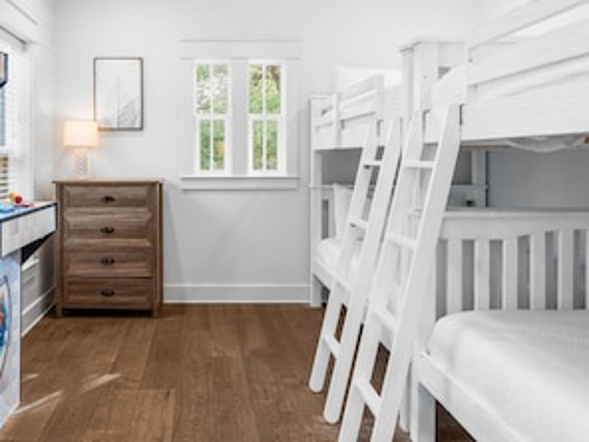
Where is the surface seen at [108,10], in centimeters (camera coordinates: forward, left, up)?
(426, 138, 155)

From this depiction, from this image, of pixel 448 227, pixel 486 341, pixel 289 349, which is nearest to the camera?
pixel 486 341

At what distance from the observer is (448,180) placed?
212 centimetres

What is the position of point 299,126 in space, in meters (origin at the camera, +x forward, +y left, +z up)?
(4.58, -0.02, 0.72)

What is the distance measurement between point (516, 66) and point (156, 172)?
3.12 meters

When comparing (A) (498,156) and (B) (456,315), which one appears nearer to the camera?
(B) (456,315)

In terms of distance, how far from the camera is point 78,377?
9.66 ft

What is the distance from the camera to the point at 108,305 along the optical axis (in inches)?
157

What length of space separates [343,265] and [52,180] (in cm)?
228

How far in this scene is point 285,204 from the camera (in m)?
4.61

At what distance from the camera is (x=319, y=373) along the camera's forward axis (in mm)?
2938

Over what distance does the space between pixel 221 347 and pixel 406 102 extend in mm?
1784

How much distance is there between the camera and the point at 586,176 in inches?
145

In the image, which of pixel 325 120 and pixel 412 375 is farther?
pixel 325 120

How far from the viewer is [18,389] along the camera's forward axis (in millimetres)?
2553

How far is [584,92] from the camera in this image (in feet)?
4.95

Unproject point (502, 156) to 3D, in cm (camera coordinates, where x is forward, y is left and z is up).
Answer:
(461, -145, 48)

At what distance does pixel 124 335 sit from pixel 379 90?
2.07 m

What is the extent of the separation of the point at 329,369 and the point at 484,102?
1756mm

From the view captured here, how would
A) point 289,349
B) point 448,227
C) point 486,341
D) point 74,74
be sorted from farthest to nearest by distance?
point 74,74, point 289,349, point 448,227, point 486,341

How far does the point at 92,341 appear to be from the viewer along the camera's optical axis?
11.5 feet

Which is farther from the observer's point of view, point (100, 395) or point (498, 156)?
point (498, 156)

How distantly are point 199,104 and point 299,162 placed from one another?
860mm
